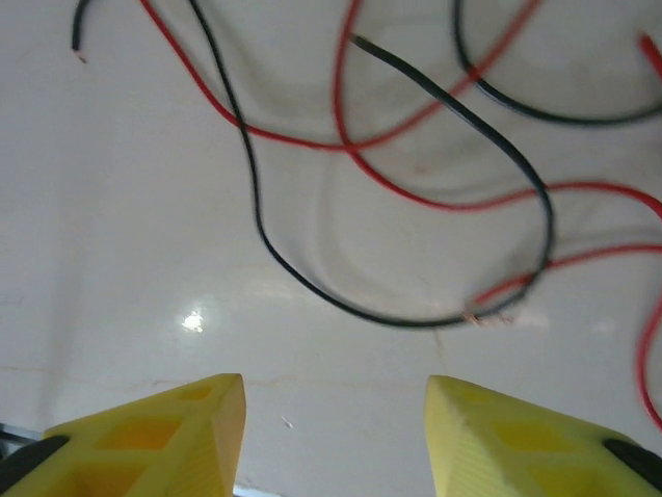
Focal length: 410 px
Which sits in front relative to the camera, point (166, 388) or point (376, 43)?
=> point (376, 43)
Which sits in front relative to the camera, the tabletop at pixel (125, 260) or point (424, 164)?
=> point (424, 164)
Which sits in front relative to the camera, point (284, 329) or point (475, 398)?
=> point (475, 398)
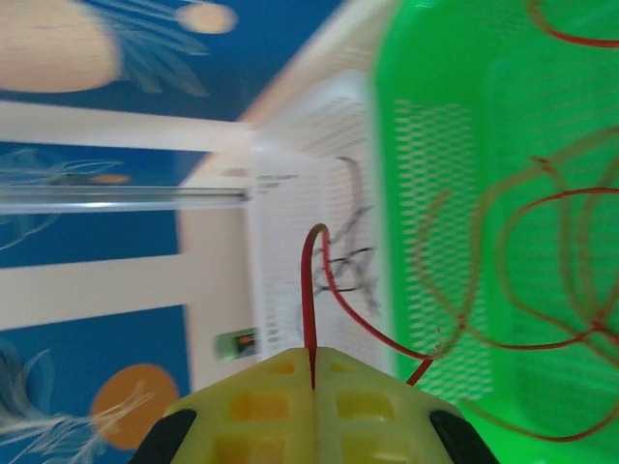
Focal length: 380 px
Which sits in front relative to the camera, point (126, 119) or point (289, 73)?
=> point (289, 73)
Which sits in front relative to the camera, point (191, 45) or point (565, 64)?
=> point (565, 64)
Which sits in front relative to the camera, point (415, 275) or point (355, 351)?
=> point (415, 275)
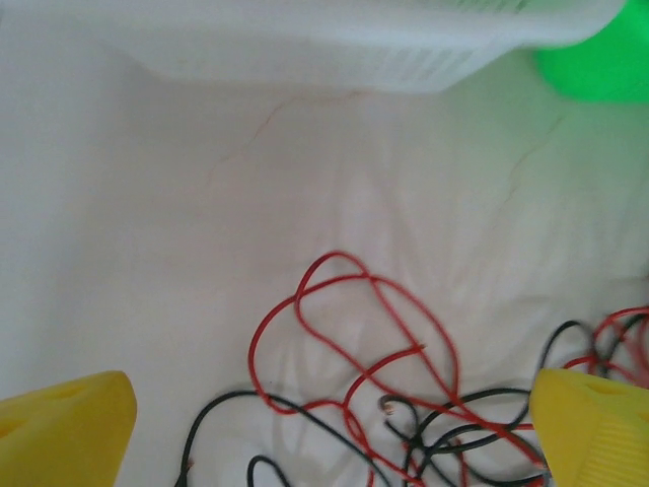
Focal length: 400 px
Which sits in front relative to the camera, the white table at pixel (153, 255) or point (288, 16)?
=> point (288, 16)
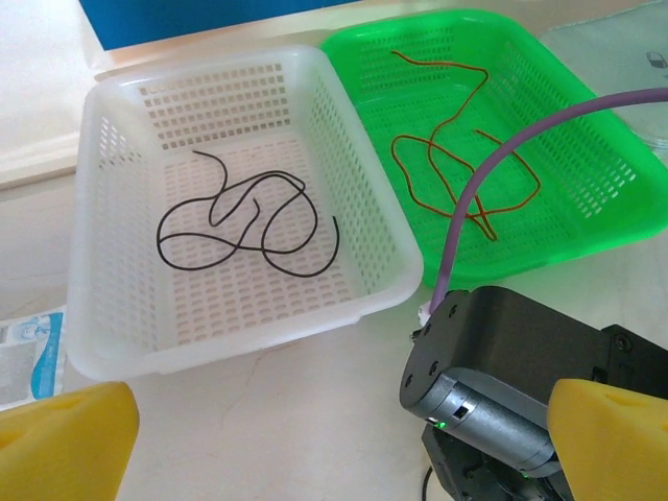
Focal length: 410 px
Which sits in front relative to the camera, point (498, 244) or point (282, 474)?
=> point (282, 474)
